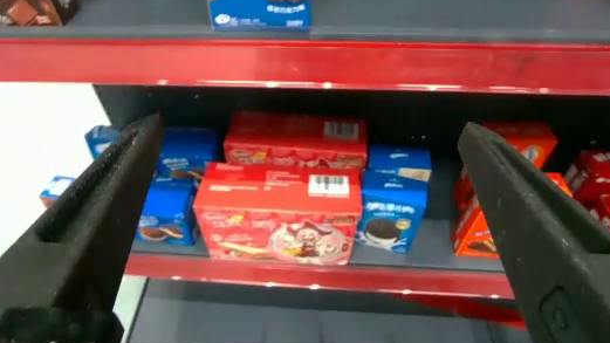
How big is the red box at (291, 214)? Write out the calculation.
Real size ≈ 24.9 cm
Edges: (194, 210), (358, 218)
Size in the image = √((358 - 194)² + (218 - 210)²) = 164 px
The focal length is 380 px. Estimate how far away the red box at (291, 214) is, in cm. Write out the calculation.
Distance from the camera = focal length × real size / size in the image = 380 × 24.9 / 164 = 57.7 cm
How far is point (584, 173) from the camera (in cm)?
63.2
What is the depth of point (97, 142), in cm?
74.6
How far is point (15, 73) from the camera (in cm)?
39.0
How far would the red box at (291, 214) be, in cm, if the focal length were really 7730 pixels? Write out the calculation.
Distance from the camera = focal length × real size / size in the image = 7730 × 24.9 / 164 = 1173.6 cm
